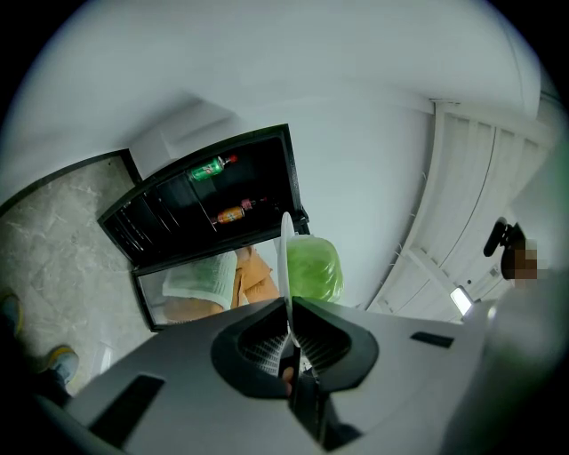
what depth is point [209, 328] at 50 millimeters
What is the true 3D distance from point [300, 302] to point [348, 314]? 33 millimeters
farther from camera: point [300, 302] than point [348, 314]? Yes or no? Yes
